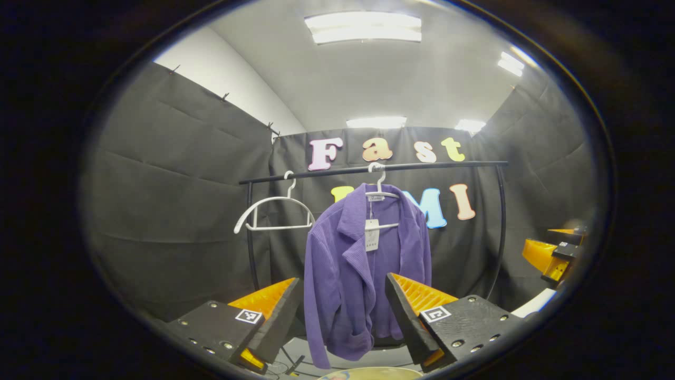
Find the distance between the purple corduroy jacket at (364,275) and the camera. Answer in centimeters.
33.1 cm.

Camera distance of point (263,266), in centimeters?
107.2 cm.

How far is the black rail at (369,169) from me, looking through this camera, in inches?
19.5 in.

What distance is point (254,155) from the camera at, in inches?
50.4 in.

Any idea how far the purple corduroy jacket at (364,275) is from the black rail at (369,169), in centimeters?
33.2 cm.

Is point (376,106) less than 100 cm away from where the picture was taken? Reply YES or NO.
NO.

